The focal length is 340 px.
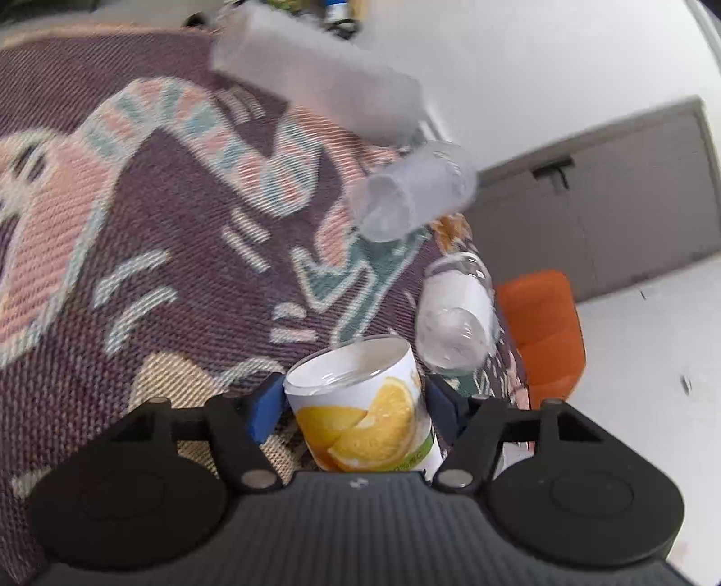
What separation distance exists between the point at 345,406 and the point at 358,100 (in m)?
0.24

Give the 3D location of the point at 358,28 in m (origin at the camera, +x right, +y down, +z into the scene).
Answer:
(0.004, -1.431, 1.333)

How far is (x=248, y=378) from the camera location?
154 millimetres

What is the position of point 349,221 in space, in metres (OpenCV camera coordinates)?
(-0.007, -0.063, 0.261)

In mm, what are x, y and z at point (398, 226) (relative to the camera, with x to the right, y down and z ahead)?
(30, -55, 245)

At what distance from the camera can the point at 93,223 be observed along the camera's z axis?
0.341 feet

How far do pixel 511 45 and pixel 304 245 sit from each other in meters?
1.72

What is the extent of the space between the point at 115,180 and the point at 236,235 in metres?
0.07

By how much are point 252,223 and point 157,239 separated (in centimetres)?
6.1

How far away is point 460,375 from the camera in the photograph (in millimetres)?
354

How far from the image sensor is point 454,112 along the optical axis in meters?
1.46

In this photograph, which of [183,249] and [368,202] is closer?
[183,249]

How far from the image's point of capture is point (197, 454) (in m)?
0.12

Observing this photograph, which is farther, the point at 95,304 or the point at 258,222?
the point at 258,222

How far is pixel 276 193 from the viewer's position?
7.91 inches

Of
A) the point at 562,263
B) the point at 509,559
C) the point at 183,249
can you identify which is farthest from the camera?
the point at 562,263

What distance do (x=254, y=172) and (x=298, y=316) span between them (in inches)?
3.66

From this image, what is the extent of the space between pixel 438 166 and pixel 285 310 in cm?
19.2

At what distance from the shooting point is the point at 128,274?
0.11 metres

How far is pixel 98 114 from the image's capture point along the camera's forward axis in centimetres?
10.9

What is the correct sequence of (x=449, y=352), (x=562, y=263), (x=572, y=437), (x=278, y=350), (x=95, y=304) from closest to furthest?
(x=572, y=437) → (x=95, y=304) → (x=278, y=350) → (x=449, y=352) → (x=562, y=263)

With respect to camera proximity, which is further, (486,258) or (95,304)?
(486,258)

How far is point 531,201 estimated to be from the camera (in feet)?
4.96
